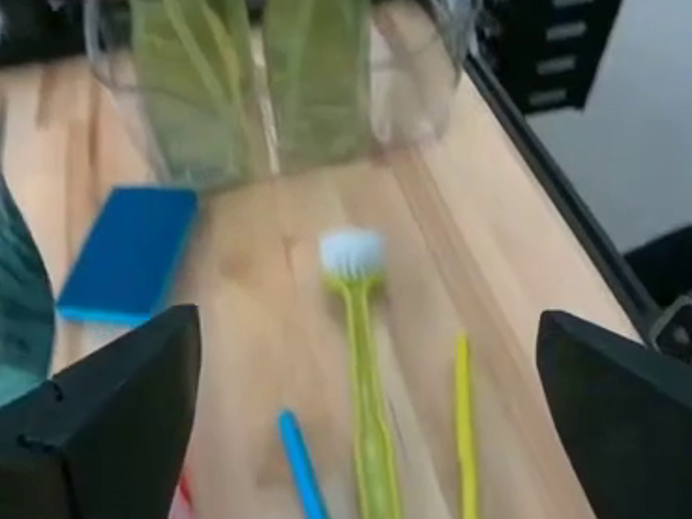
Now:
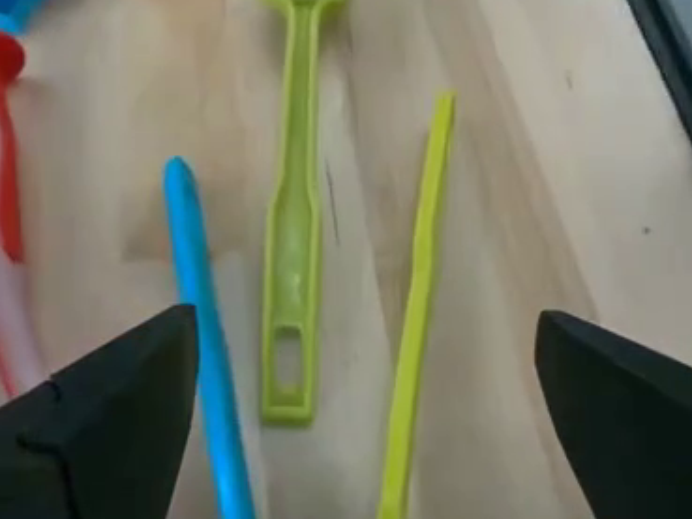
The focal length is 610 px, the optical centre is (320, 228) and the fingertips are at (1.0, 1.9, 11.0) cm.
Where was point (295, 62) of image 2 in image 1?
[355, 326]
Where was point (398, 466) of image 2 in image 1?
out of view
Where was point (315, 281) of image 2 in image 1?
[396, 488]
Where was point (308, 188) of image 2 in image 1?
[378, 416]
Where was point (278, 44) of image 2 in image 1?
[340, 313]
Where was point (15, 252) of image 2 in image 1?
[185, 491]
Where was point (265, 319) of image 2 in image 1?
out of view
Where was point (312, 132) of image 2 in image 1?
[374, 374]
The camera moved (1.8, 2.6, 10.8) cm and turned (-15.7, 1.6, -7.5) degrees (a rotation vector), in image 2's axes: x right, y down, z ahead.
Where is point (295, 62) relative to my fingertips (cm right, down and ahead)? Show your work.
Match in image 1: (355, 326)
Lens distortion: small
With the camera's turn undone = (355, 326) rotated by (15.7, -1.6, 7.5) degrees = (336, 161)
Shift in y = 161 - 62 = 99 px
Pixels from centre = 161 - 228 = -67 px
Depth = (focal length * move down - pixels from centre * move ahead) / shift = (610 * 2.6 - (-67) * 10.8) / 99 = (1586 - (-723.6)) / 99 = 2309.6 / 99 = 23.3 cm
Right of the camera = (x - centre x) * depth / focal length = (295 - 320) * 23.3 / 610 = -1.0 cm
Down from the camera = (y - centre y) * depth / focal length = (62 - 228) * 23.3 / 610 = -6.3 cm
Offset = (right, down, depth) - fingertips = (-1.0, -6.3, 23.3) - (1.0, 1.9, 11.0) = (-2.0, -8.2, 12.3) cm
Between the fingers? no
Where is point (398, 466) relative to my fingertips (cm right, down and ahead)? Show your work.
Match in image 1: out of view, so can't triangulate
Depth ~ 18.6 cm
Right of the camera = (x - centre x) * depth / focal length = (398 - 320) * 18.6 / 610 = 2.4 cm
Down from the camera = (y - centre y) * depth / focal length = (466 - 228) * 18.6 / 610 = 7.3 cm
Offset = (right, down, depth) - fingertips = (2.4, 7.3, 18.6) - (1.0, 1.9, 11.0) = (1.4, 5.4, 7.6) cm
Between the fingers? no
